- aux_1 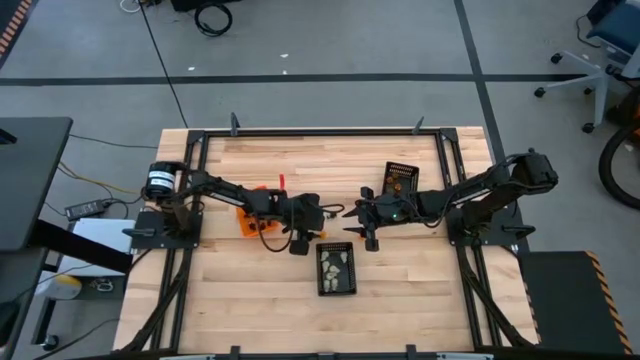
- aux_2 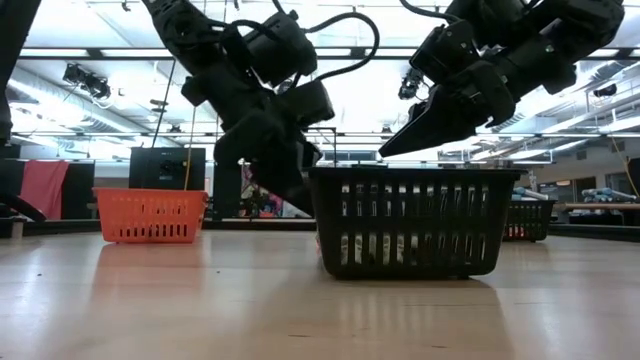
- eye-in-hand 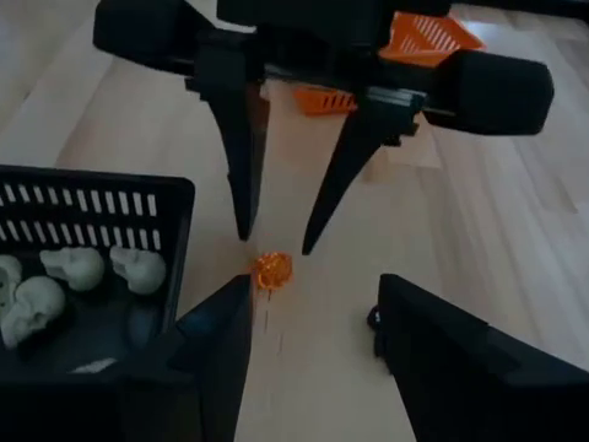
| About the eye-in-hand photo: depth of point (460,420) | 0.068 m |
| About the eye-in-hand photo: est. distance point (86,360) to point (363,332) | 0.138 m |
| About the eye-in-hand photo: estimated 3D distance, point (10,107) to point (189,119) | 0.131 m |
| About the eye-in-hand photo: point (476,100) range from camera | 0.151 m |
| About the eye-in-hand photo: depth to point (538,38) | 0.475 m |
